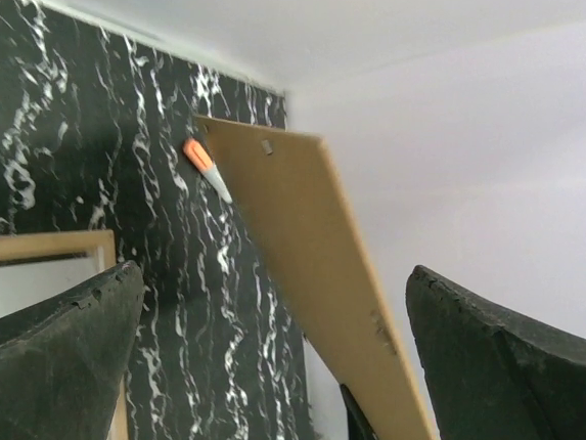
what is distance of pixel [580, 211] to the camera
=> Close to 70.1 cm.
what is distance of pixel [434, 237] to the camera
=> Close to 80.6 cm.
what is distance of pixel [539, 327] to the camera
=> Close to 9.2 cm.
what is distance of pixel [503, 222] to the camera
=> Close to 75.3 cm.
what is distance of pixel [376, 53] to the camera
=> Close to 75.5 cm.
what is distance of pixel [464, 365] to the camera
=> Close to 10.4 cm.
